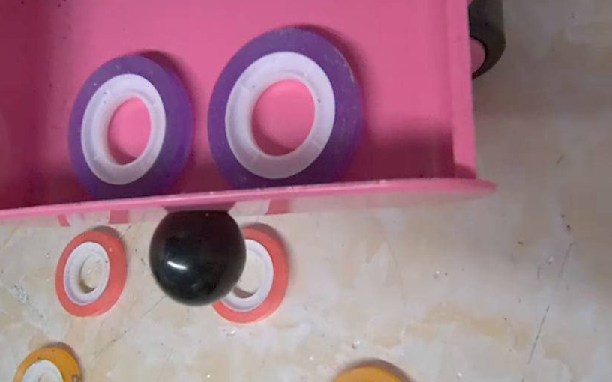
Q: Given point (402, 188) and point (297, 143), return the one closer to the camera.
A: point (402, 188)
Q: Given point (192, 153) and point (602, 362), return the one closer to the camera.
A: point (192, 153)
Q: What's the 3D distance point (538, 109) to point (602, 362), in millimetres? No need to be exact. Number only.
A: 121
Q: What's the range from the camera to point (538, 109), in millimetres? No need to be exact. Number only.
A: 273
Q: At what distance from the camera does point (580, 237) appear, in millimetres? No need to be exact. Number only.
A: 252
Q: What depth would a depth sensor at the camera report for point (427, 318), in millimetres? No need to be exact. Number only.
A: 267
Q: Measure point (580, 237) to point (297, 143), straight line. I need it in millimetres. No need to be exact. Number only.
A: 162
